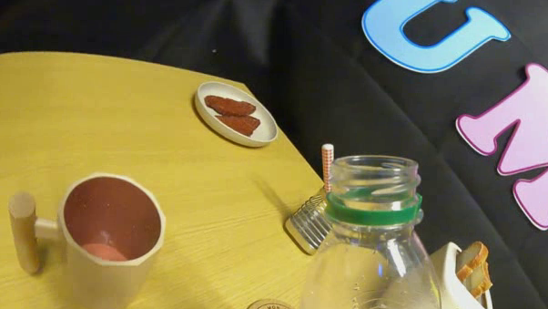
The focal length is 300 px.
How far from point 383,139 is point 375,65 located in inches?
8.17

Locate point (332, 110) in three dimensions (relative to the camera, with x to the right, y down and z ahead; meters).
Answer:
(0.135, -0.123, 0.709)

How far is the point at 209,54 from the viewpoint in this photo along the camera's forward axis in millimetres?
946

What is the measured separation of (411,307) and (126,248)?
248 mm

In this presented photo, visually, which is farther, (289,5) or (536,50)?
(289,5)

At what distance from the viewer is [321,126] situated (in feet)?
2.376

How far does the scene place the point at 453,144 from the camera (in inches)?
21.81

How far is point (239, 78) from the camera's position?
2.901ft

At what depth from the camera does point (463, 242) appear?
53.4 centimetres

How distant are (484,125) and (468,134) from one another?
45 mm

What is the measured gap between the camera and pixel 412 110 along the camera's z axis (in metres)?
0.605

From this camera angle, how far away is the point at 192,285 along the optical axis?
28.2cm

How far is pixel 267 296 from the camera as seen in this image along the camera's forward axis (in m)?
0.317

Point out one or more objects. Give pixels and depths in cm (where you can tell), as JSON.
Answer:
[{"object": "small white plate", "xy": [235, 114], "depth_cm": 69.0}, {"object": "wooden table", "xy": [82, 120]}, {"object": "clear bottle", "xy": [370, 303]}, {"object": "beige cup", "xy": [110, 239]}, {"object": "white holder", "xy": [459, 293], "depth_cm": 26.3}]

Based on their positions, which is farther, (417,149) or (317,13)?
(317,13)

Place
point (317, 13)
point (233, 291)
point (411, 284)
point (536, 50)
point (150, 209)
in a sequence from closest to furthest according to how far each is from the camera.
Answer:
point (411, 284)
point (150, 209)
point (233, 291)
point (536, 50)
point (317, 13)

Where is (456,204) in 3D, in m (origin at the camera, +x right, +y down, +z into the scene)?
(0.389, 0.114, 0.546)

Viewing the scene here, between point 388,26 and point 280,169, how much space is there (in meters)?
0.467
